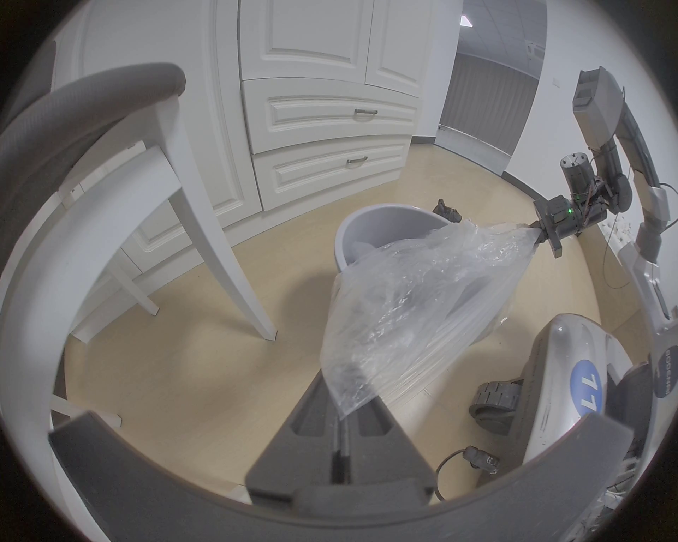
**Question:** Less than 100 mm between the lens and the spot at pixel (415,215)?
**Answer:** No

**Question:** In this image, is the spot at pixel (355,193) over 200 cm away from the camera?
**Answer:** No

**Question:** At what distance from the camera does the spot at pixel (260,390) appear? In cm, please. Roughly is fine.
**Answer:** 31 cm

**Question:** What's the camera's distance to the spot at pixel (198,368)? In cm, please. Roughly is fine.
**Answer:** 32 cm

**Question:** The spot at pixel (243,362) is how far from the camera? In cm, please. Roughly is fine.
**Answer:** 34 cm

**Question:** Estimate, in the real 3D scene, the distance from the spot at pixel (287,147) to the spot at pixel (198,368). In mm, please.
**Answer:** 602 mm

